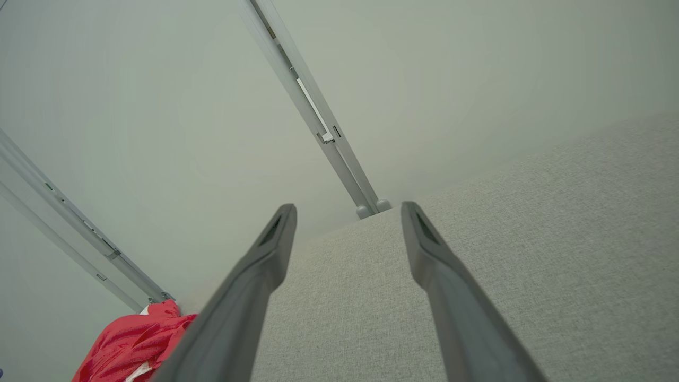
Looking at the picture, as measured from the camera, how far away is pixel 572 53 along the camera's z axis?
1.885 ft

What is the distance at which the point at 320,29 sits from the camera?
0.62 metres

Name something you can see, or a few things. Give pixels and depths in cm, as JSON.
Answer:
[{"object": "garment", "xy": [132, 344], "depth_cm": 42.8}]

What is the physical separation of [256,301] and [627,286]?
0.28 m

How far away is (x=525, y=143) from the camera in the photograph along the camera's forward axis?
0.68m

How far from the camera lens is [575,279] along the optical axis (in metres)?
0.22

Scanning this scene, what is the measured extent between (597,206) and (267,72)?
711 mm

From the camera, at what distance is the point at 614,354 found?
0.550 ft

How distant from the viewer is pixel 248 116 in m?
0.75

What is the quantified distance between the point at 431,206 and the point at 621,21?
62.6cm

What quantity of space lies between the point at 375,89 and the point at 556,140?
19.15 inches

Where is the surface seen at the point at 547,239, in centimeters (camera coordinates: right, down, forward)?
(21.4, 5.0, 26.6)

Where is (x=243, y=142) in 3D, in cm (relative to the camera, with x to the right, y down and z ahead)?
(-29.1, -14.5, 79.0)

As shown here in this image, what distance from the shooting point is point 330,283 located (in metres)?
0.38

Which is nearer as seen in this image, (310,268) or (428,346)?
(428,346)

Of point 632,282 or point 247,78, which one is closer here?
point 632,282

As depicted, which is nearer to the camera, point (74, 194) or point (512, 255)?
point (512, 255)

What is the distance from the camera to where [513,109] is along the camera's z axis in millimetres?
646
